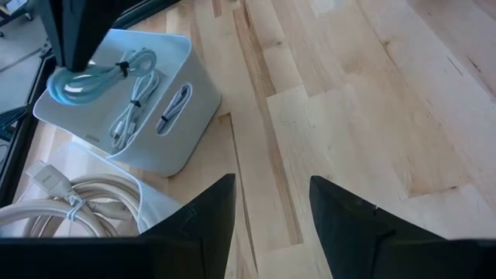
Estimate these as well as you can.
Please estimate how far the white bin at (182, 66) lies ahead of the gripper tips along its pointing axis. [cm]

Approximately 14.6 centimeters

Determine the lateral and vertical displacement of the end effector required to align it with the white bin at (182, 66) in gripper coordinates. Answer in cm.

Left by 7.4 centimeters; up by 4.2 centimeters

